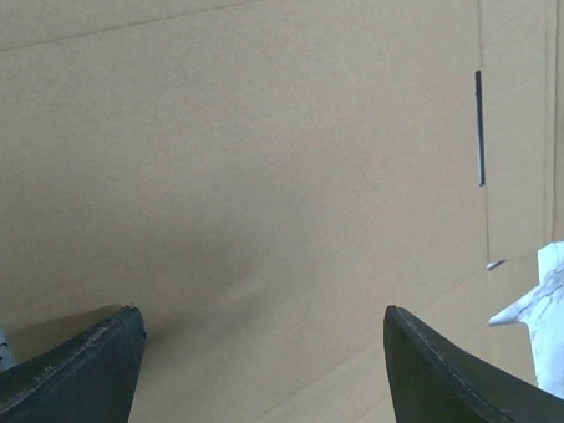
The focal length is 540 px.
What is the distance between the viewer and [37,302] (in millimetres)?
135

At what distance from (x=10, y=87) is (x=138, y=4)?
0.126 feet

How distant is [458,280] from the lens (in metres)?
0.24

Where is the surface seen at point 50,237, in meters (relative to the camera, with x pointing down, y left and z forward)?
(0.007, 0.058, 0.135)

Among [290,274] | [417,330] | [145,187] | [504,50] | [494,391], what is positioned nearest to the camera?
[494,391]

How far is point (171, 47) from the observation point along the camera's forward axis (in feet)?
0.48

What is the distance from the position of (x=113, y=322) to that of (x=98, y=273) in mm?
21

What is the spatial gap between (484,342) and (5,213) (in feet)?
0.74

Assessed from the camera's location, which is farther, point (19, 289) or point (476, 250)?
point (476, 250)

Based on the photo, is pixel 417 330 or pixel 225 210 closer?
pixel 417 330

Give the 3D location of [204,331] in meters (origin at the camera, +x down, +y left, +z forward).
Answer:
(0.037, 0.024, 0.165)

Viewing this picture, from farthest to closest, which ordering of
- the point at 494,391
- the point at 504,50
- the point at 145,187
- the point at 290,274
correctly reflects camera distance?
1. the point at 504,50
2. the point at 290,274
3. the point at 145,187
4. the point at 494,391

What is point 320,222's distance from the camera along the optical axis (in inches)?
7.36

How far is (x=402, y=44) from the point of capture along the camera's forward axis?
0.20 meters

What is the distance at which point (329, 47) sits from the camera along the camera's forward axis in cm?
17.8

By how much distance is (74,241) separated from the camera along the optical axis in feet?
0.46

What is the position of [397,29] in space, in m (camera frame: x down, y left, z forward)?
(-0.064, -0.041, 0.195)

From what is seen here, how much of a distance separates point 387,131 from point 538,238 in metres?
0.13

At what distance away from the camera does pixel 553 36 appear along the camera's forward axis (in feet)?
0.81

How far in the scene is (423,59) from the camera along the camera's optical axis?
206 mm

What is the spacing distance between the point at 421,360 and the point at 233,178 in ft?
0.28

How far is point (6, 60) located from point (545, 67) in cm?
22.3

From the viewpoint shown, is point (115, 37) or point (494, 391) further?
point (115, 37)
